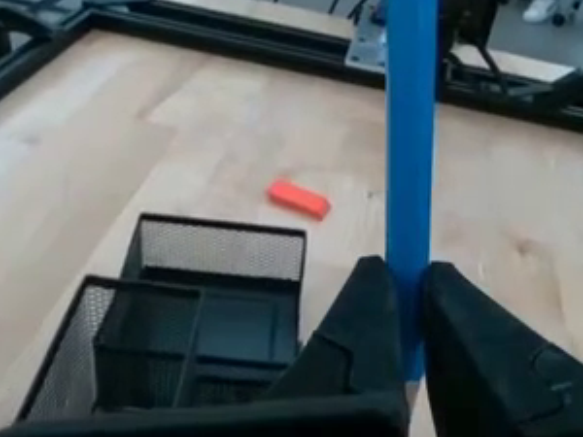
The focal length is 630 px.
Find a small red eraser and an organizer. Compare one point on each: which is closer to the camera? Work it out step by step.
Small red eraser: pixel (286, 195), depth ≈ 49.9 cm
Organizer: pixel (191, 350), depth ≈ 26.2 cm
Comparison: 26.2 < 49.9
Answer: organizer
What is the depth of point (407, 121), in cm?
10.6
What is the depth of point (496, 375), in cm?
6.7
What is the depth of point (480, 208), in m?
0.54
